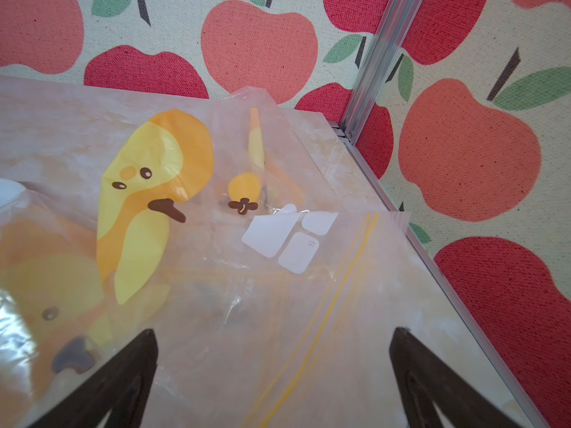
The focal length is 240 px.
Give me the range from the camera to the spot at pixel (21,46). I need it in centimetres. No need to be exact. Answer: It's 29 centimetres away.
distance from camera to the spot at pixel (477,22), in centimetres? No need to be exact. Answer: I'd say 29 centimetres.
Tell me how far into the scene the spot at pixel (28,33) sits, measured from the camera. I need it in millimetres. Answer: Somewhere near 288 millimetres.
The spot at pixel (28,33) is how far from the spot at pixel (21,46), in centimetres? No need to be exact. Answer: My estimate is 2 centimetres.
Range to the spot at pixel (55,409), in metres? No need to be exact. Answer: 0.06 metres from the camera.
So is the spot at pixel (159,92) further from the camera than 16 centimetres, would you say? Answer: Yep
